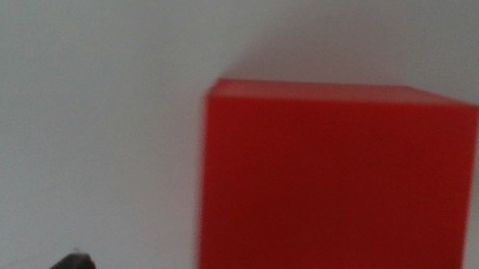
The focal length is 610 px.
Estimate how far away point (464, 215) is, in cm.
11.3
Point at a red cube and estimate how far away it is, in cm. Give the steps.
Position in the image: (338, 160)
Endpoints: (200, 220), (464, 234)
Apparent span = sqrt((464 - 200)**2 + (234 - 220)**2) = 264 px
True span ~ 4.8 cm
Depth = focal length * true span / apparent span = 610 * 4.8 / 264 = 11.1 cm
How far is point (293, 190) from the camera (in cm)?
10.9
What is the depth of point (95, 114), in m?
0.160
